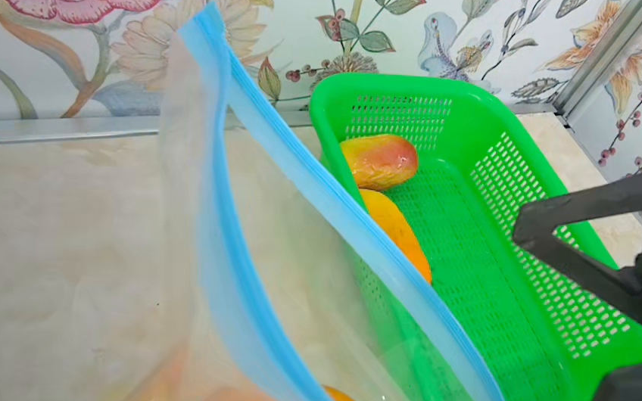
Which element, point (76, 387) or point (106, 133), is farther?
point (106, 133)

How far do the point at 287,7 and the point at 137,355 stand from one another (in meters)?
0.332

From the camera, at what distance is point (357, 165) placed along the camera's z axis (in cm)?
50.5

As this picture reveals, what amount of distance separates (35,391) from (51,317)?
50 millimetres

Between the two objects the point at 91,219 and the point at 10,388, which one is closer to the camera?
the point at 10,388

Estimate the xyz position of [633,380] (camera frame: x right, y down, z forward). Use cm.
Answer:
(6.5, 3.5, 9.8)

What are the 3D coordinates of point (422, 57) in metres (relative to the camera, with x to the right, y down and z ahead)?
(0.137, -0.178, 0.659)

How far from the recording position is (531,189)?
0.537 m

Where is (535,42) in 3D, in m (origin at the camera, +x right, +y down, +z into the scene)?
(0.326, -0.224, 0.728)

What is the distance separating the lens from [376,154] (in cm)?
52.0

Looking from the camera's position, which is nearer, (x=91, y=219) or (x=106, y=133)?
(x=91, y=219)

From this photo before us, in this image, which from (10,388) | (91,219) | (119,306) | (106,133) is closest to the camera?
(10,388)

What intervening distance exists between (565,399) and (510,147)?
0.843ft

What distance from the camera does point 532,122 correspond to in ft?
2.535

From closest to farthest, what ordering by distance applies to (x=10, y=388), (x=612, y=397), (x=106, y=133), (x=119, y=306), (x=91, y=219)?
(x=612, y=397) → (x=10, y=388) → (x=119, y=306) → (x=91, y=219) → (x=106, y=133)

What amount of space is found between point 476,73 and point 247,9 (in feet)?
1.221

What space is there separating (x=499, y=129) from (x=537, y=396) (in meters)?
0.277

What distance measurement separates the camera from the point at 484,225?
0.575m

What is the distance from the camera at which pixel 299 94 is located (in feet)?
2.053

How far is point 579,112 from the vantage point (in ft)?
2.854

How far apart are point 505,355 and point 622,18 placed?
58.5 centimetres

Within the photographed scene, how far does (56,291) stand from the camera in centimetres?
41.3

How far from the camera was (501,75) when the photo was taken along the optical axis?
0.760 m
